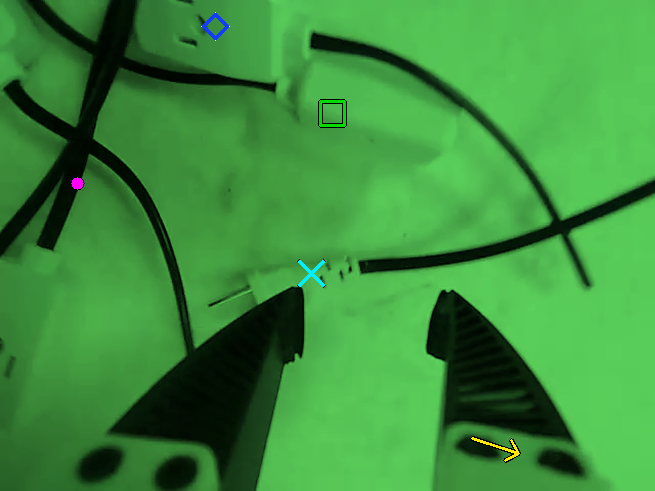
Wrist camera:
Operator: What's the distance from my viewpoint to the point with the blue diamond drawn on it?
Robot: 13.7 centimetres
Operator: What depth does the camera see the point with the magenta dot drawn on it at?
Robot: 15.3 centimetres
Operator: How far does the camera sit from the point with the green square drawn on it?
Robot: 13.5 centimetres
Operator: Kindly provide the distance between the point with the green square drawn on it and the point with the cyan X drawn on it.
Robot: 5.8 centimetres
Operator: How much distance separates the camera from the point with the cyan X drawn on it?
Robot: 16.5 centimetres
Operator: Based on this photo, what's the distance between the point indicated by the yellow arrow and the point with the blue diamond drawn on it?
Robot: 13.3 centimetres
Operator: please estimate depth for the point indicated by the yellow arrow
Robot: 7.5 centimetres
